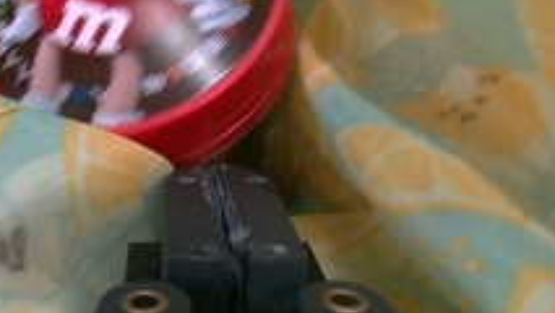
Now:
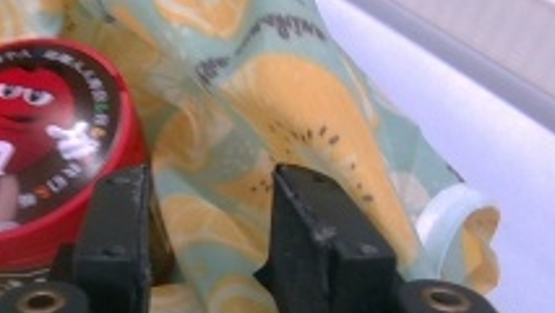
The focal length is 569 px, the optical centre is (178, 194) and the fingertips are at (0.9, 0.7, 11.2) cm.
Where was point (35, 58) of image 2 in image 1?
out of view
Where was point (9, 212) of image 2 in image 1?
[130, 99]
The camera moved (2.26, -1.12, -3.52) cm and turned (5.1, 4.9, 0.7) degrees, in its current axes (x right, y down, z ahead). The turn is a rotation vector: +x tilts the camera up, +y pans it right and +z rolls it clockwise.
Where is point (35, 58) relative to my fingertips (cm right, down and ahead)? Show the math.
In image 1: out of view, so can't triangulate
Depth ~ 15.5 cm
Right of the camera = (x - centre x) * depth / focal length = (35 - 178) * 15.5 / 569 = -3.9 cm
Down from the camera = (y - centre y) * depth / focal length = (58 - 194) * 15.5 / 569 = -3.7 cm
From the fingertips = (right, down, depth) - fingertips = (-3.9, -3.7, 15.5) - (0.9, 0.7, 11.2) = (-4.8, -4.4, 4.3) cm
Between the fingers? no
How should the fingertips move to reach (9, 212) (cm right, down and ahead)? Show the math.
In image 1: (130, 99)
Lens distortion: small
Corrected for the turn = (130, 99) rotated by (-5.1, -4.9, -0.7) degrees = (80, 151)
Shift in x = 80 - 9 = 71 px
Pixels from centre = 80 - 178 = -98 px
Depth = (focal length * move right - pixels from centre * move ahead) / shift = (569 * 2.26 - (-98) * (-3.52)) / 71 = (1285.94 - 344.96) / 71 = 940.98 / 71 = 13.3 cm
Right of the camera = (x - centre x) * depth / focal length = (9 - 178) * 13.3 / 569 = -4.0 cm
Down from the camera = (y - centre y) * depth / focal length = (212 - 194) * 13.3 / 569 = 0.4 cm
From the fingertips = (right, down, depth) - fingertips = (-4.0, 0.4, 13.3) - (0.9, 0.7, 11.2) = (-4.9, -0.3, 2.1) cm
Between the fingers? no
